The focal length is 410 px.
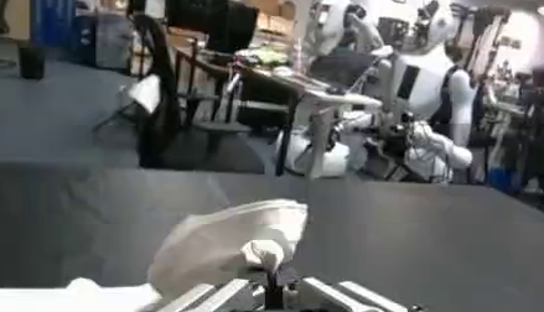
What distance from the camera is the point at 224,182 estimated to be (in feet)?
1.948

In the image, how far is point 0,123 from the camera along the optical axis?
3.040 meters

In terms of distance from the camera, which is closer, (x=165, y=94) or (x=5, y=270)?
(x=5, y=270)

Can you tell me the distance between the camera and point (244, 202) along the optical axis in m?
0.545

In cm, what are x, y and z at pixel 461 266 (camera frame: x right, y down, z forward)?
(22.5, 13.2, 49.2)

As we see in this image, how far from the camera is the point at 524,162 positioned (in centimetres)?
355.4

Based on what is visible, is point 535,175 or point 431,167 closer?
point 431,167

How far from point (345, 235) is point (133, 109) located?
3.549m

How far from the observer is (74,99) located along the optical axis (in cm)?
407.0

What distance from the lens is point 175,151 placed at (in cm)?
161.8

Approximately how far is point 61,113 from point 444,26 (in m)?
3.105

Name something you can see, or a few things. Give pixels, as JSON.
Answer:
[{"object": "T-shirt", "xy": [229, 238]}]

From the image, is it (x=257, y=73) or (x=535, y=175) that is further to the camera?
(x=535, y=175)

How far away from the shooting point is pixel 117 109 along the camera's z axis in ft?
12.813

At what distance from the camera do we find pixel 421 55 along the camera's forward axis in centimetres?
211.0

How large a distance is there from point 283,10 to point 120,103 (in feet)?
12.105

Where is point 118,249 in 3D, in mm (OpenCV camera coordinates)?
(-150, 91, 388)

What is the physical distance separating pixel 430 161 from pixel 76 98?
3464mm
